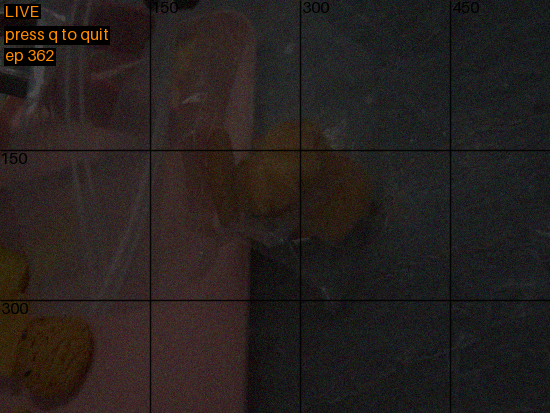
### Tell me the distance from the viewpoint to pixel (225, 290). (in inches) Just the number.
7

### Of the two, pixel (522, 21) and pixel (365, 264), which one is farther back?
pixel (522, 21)

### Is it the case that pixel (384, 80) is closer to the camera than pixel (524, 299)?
No.

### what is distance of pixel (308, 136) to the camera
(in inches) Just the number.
7

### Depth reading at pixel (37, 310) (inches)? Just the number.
8

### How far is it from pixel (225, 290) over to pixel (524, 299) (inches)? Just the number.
4

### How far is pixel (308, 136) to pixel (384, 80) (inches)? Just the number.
3

